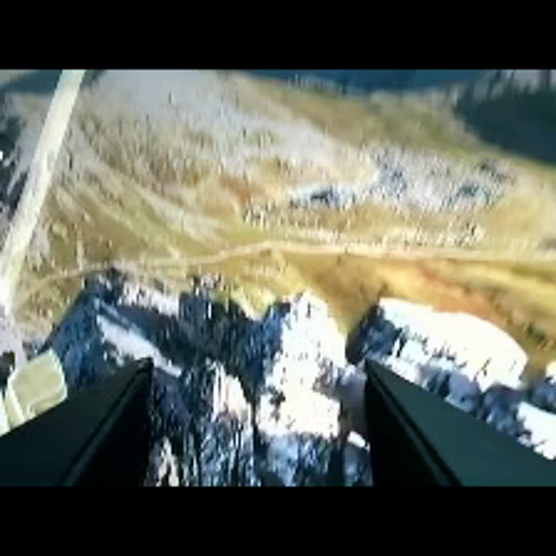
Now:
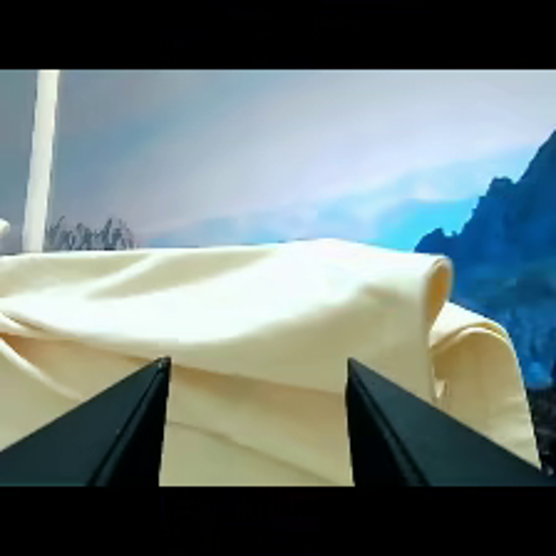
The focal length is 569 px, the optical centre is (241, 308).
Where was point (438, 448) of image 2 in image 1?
on the gripper
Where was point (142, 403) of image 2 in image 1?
on the gripper
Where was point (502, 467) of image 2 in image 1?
on the gripper
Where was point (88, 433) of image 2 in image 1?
on the gripper
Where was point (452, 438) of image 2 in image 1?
on the gripper
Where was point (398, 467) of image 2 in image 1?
on the gripper
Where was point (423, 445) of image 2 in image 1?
on the gripper
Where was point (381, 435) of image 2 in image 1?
on the gripper
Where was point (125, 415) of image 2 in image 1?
on the gripper
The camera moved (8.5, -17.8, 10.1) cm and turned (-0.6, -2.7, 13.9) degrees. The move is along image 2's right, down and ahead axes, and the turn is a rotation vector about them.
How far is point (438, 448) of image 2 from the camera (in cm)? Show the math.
Match in image 1: it moves with the camera, so can't triangulate
Estimated depth ≈ 11.1 cm
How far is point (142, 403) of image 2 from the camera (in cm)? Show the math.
Match in image 1: it moves with the camera, so can't triangulate
Estimated depth ≈ 13.6 cm
